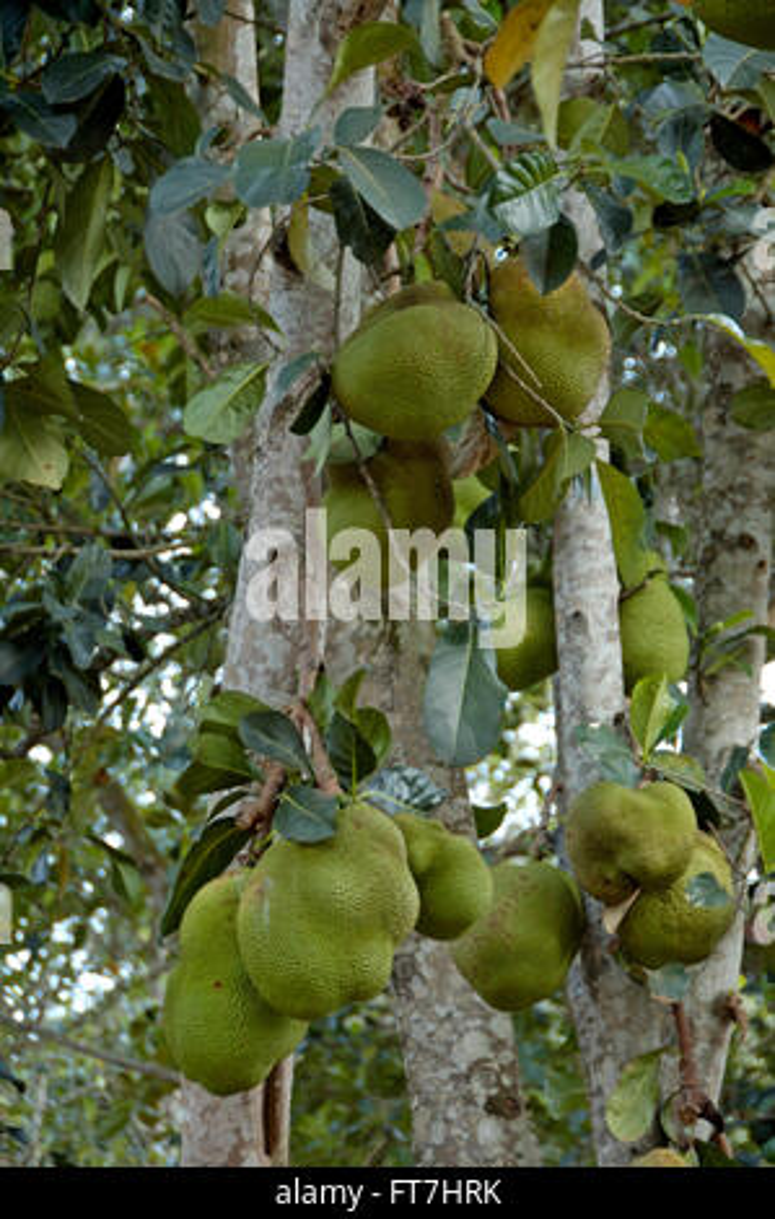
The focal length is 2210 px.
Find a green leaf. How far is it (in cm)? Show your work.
Pixel: (84, 232)
Endpoints: (76, 307), (99, 162)
Apparent size = sqrt((99 - 76)^2 + (307 - 162)^2) = 147 px
Real size ≈ 27.1 cm
Distance = focal length * real size / apparent size = 2210 * 27.1 / 147 = 407.4 cm
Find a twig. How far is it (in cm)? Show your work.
Pixel: (693, 1085)
Endpoints: (672, 1005), (729, 1158)
Apparent size = sqrt((729 - 672)^2 + (1158 - 1005)^2) = 163 px
Real size ≈ 27.3 cm
Distance = focal length * real size / apparent size = 2210 * 27.3 / 163 = 370.1 cm
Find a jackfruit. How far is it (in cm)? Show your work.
Pixel: (221, 999)
Endpoints: (203, 885), (234, 1090)
Apparent size = sqrt((234 - 203)^2 + (1090 - 885)^2) = 207 px
Real size ≈ 27.7 cm
Distance = focal length * real size / apparent size = 2210 * 27.7 / 207 = 295.7 cm
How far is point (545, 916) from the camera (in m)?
3.817
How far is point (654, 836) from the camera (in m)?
3.580
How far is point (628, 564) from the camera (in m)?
4.060
